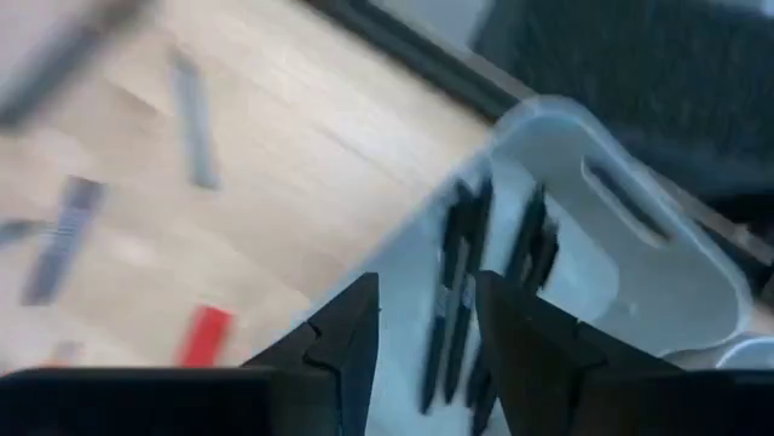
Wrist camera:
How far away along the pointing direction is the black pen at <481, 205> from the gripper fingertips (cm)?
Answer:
14
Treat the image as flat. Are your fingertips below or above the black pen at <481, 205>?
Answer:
below
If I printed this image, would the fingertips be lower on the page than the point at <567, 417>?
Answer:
no
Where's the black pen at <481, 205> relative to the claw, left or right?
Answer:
right
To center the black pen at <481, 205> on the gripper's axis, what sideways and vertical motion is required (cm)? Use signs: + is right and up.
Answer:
5, -2
